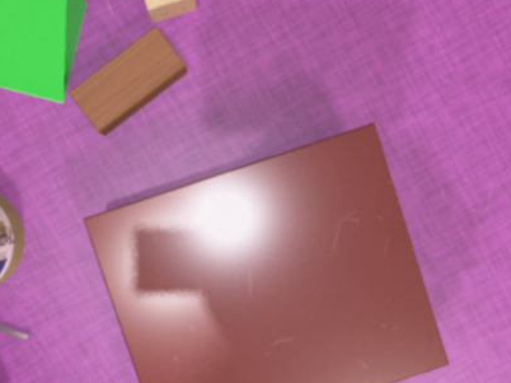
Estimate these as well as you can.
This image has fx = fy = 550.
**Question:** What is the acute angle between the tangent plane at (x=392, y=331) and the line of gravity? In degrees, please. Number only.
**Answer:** 90

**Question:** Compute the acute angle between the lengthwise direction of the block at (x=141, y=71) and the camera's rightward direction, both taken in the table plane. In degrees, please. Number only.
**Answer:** 37

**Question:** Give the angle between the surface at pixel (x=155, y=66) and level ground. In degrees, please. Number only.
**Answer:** 0

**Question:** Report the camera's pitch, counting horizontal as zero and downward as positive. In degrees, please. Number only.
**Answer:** 86

